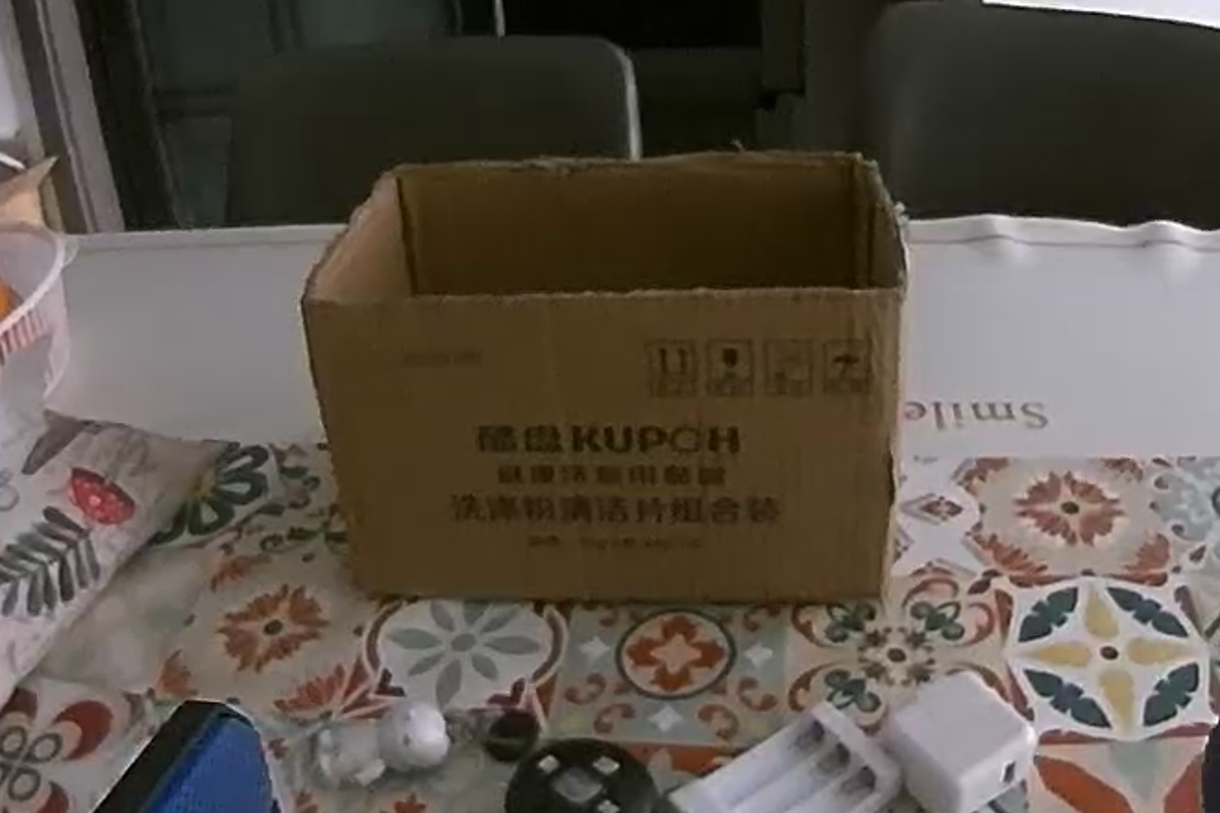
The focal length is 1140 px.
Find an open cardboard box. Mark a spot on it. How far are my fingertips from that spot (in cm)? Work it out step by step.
Where the fingertips would meet: at (739, 696), depth ≈ 12.9 cm
Open cardboard box: at (612, 385), depth ≈ 42.8 cm
Forward = object depth − fingertip depth = 42.8 − 12.9 = 29.9 cm
Right of the fingertips ≈ -4.5 cm
Down from the fingertips ≈ -3.5 cm
Distance = √(forward² + right² + down²) = √(29.9² + (-4.5)² + (-3.5)²) = 30.4 cm
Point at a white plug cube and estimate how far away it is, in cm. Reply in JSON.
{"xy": [958, 745], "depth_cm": 38.5}
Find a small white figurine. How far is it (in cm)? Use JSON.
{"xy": [390, 745], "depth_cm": 39.8}
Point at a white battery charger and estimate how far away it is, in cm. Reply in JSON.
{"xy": [806, 791], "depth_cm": 39.5}
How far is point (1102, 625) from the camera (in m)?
0.47
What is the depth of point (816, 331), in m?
0.41
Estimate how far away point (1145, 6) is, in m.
1.52
